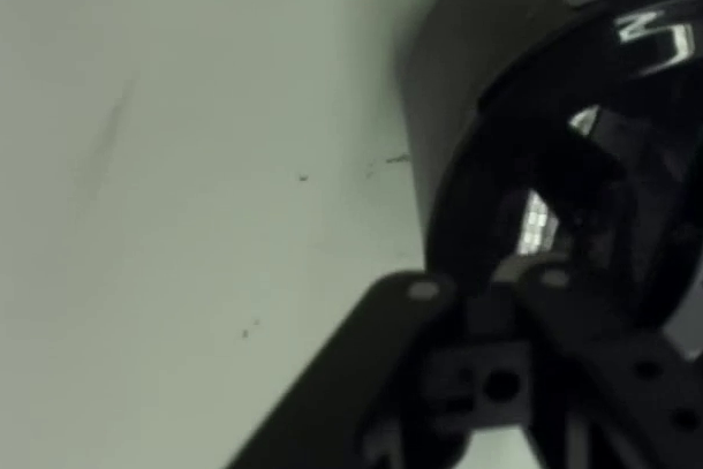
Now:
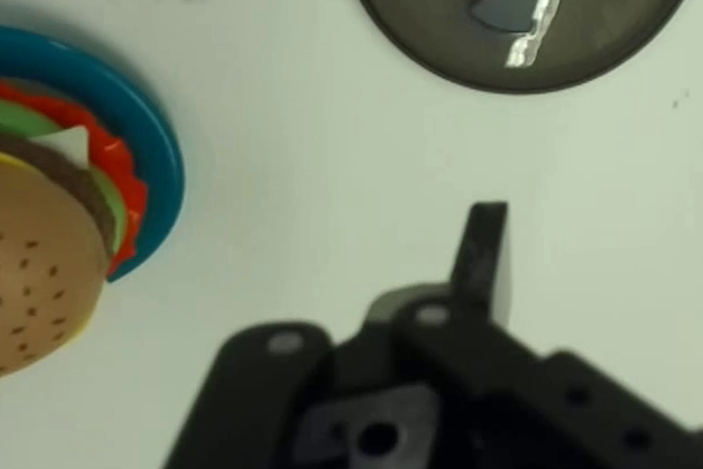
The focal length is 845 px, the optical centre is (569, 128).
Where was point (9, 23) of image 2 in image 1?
out of view
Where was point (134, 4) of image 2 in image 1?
out of view
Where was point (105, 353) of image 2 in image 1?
out of view
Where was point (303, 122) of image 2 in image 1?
out of view
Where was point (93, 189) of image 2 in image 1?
out of view
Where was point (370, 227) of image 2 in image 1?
out of view
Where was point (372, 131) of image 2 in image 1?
out of view
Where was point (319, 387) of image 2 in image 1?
on the gripper
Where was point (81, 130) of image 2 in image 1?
out of view
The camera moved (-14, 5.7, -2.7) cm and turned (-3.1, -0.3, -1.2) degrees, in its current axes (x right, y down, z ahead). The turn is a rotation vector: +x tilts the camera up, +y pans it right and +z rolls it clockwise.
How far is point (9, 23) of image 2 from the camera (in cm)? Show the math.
Same point in image 1: out of view, so can't triangulate
Estimated depth: about 23.8 cm
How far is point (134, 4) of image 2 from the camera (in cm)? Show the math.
Same point in image 1: out of view, so can't triangulate
Estimated depth: about 24.3 cm
